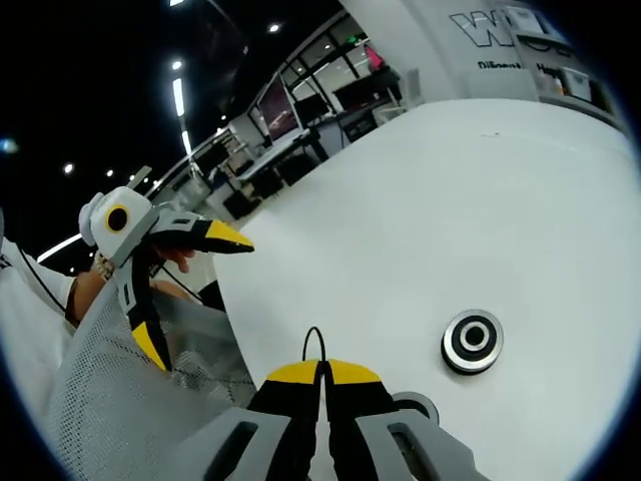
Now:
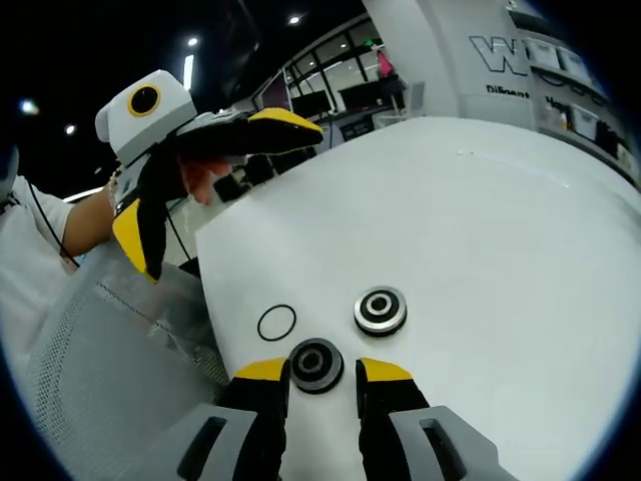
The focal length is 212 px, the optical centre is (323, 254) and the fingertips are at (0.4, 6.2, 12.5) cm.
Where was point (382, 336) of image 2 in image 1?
[476, 372]
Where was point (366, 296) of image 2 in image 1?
[456, 325]
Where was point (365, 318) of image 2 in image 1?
[457, 354]
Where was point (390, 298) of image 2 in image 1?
[486, 327]
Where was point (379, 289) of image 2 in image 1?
[469, 314]
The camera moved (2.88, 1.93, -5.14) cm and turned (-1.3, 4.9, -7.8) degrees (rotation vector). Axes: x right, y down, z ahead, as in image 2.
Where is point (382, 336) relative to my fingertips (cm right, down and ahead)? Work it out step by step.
Same point in image 1: (476, 372)
Lens distortion: too large to triangulate
Depth by eye ≈ 15.0 cm
Right of the camera ≈ 4.5 cm
Down from the camera ≈ 6.3 cm
From the fingertips = (right, down, depth) - fingertips = (4.5, 6.3, 15.0) - (0.4, 6.2, 12.5) = (4.1, 0.1, 2.5) cm
Between the fingers? no
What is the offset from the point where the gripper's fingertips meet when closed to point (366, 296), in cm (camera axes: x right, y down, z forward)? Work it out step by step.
Same point in image 1: (456, 325)
Lens distortion: too large to triangulate
Depth by eye ≈ 16.8 cm
Right of the camera = (x - centre x) · depth / focal length = (366 - 323) · 16.8 / 212 = 3.4 cm
Down from the camera = (y - centre y) · depth / focal length = (296 - 254) · 16.8 / 212 = 3.3 cm
From the fingertips = (right, down, depth) - fingertips = (3.4, 3.3, 16.8) - (0.4, 6.2, 12.5) = (3.0, -2.9, 4.3) cm
Between the fingers? no
